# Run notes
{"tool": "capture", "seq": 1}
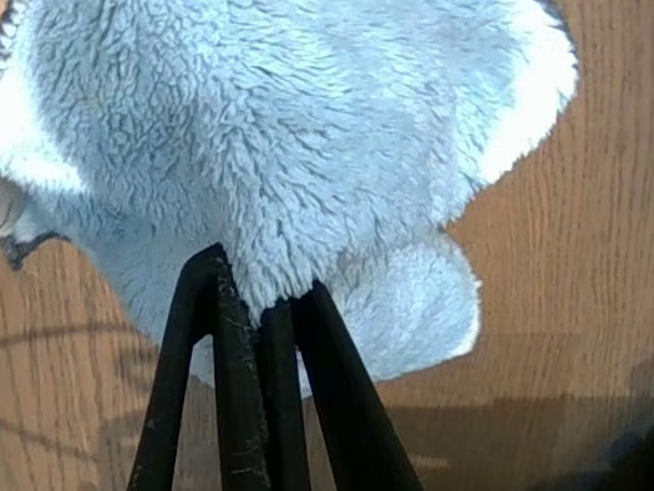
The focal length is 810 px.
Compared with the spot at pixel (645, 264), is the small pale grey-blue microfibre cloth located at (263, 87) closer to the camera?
yes
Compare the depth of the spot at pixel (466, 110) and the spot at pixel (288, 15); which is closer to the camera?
spot at pixel (288, 15)
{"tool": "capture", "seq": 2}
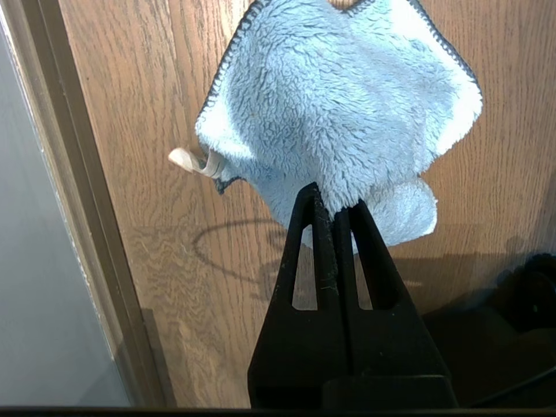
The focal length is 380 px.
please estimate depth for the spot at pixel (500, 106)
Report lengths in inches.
16.9
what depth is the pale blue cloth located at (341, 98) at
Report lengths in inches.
4.7
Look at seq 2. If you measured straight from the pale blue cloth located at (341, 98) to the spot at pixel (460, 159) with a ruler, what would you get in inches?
15.7
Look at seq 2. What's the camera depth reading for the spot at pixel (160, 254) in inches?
21.6
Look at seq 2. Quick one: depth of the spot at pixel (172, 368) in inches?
25.7
